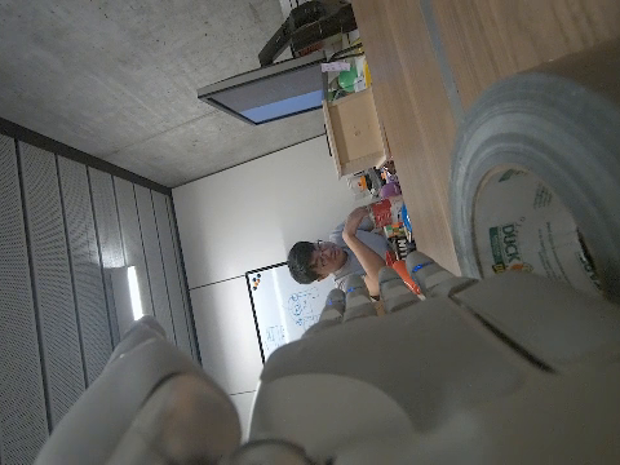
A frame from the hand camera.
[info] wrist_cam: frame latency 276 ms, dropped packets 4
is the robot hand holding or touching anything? it looks to be right up against a roll of tape, though it's hard to tell if it's actually gripping it.
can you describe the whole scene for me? the view is turned sideways and shows a pale robot hand close to the camera at a wooden table. a person with dark hair is at the far end near a bunch of clutter, with a whiteboard behind them. there's also a screen, a concrete surface and a lit panelled surface around the room.
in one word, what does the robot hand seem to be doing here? grasping
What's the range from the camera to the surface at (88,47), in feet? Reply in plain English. From the viewpoint of this photo, the surface at (88,47) is 3.5 feet away.
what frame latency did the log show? the frame latency was 276 ms.
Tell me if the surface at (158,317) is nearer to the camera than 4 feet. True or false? false
